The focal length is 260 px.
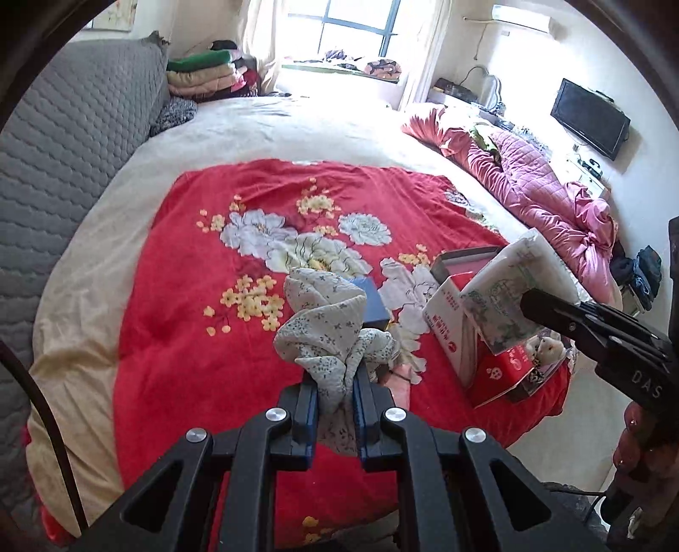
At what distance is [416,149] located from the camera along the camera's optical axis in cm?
96.5

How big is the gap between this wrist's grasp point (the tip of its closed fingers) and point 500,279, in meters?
0.112

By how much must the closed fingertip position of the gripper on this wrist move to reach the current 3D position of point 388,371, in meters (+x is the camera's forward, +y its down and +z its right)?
(0.191, 0.060, 0.067)

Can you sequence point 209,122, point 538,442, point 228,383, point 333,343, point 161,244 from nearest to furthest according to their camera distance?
point 333,343, point 228,383, point 161,244, point 538,442, point 209,122

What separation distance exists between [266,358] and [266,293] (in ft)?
0.349

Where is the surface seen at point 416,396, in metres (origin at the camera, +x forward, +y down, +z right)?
(0.318, 0.132, 0.105)

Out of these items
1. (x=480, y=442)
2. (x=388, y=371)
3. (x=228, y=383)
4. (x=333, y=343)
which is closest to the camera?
(x=480, y=442)

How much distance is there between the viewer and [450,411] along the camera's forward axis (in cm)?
31.1

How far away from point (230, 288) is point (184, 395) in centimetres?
17.3

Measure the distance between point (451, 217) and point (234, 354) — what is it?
22.80 inches

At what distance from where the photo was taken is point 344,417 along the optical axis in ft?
0.329

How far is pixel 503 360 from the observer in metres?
0.274

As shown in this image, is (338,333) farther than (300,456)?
Yes

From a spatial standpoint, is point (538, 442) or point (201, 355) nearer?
point (201, 355)

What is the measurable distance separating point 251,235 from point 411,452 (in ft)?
1.504

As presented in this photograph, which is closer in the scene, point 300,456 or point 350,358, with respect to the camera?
point 300,456

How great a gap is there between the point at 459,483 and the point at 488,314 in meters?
0.121

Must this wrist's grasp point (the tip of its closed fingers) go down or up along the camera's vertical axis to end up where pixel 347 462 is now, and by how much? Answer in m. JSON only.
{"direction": "down", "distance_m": 0.152}

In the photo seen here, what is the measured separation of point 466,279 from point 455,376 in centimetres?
14.3

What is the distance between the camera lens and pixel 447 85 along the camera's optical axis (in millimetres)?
2214

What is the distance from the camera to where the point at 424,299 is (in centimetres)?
42.1

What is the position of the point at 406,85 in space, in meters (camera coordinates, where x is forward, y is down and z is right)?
(2.204, -2.451, 0.801)

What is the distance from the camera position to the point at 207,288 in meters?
0.357

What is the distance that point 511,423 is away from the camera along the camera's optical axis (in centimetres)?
31.7

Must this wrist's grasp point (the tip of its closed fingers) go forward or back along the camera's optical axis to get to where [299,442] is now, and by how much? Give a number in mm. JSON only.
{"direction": "back", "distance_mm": 58}

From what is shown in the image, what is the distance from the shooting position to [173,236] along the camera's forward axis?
15.73 inches

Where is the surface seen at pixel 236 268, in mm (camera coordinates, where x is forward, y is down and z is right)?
(396, -46, -161)
